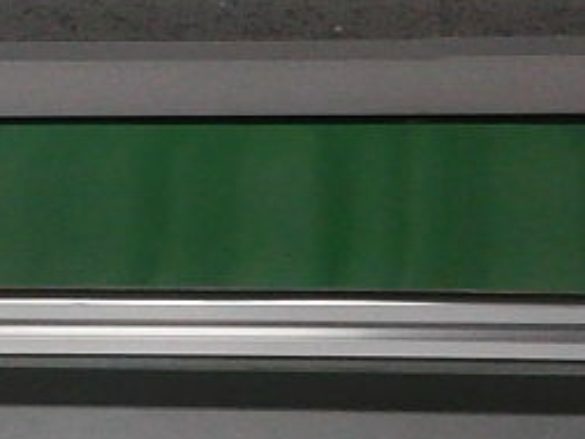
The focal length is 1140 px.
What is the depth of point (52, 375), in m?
0.440
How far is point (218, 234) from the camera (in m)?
0.397
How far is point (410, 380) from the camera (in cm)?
43.2
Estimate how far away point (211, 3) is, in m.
0.652
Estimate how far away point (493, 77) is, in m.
0.679
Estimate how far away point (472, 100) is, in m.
0.686
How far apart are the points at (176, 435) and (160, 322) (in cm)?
5.6
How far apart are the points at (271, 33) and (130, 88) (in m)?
0.094
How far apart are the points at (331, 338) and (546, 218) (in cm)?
9.4
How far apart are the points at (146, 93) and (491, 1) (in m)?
0.212
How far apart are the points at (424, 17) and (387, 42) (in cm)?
3.3
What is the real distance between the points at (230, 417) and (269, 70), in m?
0.319
